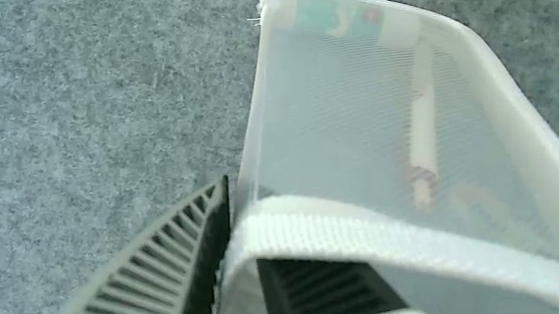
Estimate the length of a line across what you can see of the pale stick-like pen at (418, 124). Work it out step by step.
Actual span ~ 1.3 cm
Opposite edges: (409, 125), (435, 124)
Span in pixels = sqrt((435 - 409)**2 + (125 - 124)**2) = 26 px
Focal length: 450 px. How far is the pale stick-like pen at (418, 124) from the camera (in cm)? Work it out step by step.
Distance from the camera = focal length * actual span / span in pixels = 450 * 1.3 / 26 = 22.5 cm
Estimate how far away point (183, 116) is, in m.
0.261
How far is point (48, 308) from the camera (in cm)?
26.7
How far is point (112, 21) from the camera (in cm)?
25.8
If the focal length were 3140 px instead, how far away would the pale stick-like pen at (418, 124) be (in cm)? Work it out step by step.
Distance from the camera = focal length * actual span / span in pixels = 3140 * 1.3 / 26 = 157.0 cm
